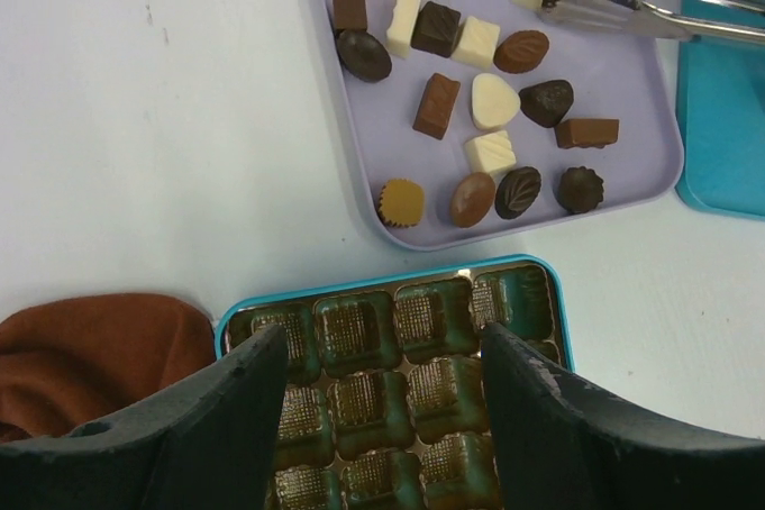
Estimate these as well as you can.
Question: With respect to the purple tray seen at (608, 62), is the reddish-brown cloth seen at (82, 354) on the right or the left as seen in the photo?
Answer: left

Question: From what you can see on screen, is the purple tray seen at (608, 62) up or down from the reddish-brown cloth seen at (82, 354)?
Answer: up

